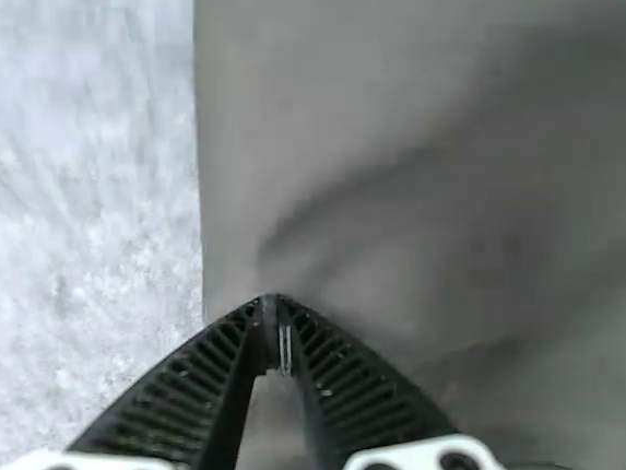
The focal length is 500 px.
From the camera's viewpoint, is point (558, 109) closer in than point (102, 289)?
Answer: yes
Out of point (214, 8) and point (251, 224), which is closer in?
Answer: point (214, 8)
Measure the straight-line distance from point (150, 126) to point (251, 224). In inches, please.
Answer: 1.5 in
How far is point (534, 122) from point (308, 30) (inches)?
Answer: 2.6 in
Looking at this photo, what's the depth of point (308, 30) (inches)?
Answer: 4.8 in
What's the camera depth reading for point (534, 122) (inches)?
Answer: 5.3 in
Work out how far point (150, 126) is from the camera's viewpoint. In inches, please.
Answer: 5.3 in
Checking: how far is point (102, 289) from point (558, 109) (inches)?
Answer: 5.6 in
